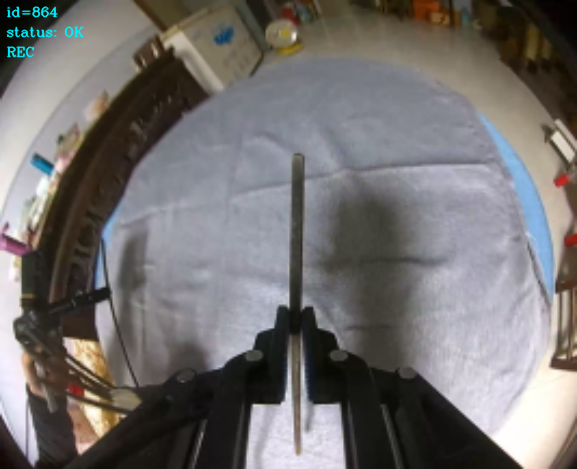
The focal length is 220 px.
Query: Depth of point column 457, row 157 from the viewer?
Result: Looks like 211 mm.
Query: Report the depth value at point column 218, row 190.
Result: Close to 320 mm.
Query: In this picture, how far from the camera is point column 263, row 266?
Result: Roughly 257 mm from the viewpoint.
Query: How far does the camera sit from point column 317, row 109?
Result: Approximately 309 mm.
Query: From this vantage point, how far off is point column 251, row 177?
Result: Its depth is about 304 mm.
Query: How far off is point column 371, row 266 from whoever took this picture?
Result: Point column 371, row 266 sits about 216 mm away.
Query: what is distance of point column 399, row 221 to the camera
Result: It's 218 mm away.
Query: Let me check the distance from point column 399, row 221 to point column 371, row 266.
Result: Looks like 60 mm.
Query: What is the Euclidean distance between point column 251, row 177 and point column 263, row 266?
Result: I get 135 mm.
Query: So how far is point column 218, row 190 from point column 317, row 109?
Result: It's about 212 mm.
